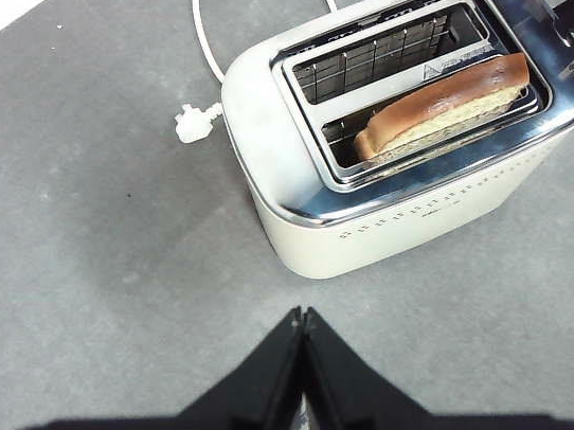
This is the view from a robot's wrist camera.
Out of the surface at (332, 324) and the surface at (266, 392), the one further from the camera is the surface at (332, 324).
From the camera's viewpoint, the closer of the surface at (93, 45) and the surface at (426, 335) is the surface at (426, 335).
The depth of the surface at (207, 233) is 50.3 centimetres.
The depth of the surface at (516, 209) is 48.8 centimetres.
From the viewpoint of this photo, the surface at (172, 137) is 54.6 centimetres away.
